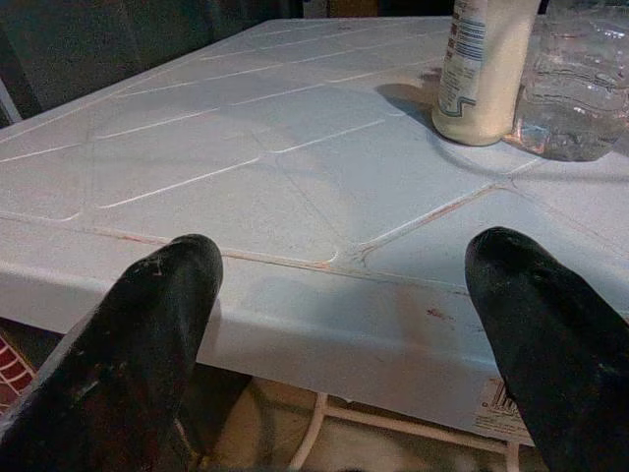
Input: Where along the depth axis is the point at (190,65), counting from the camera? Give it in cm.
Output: Roughly 48.9cm.
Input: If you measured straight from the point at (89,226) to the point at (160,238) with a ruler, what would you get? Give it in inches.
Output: I get 1.6in.
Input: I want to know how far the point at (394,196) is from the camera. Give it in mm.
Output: The camera is 211mm from the point at (394,196).
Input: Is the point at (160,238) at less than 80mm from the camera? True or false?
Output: False
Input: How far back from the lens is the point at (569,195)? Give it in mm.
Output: I'd estimate 209mm.
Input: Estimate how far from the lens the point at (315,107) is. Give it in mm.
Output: Approximately 336mm.
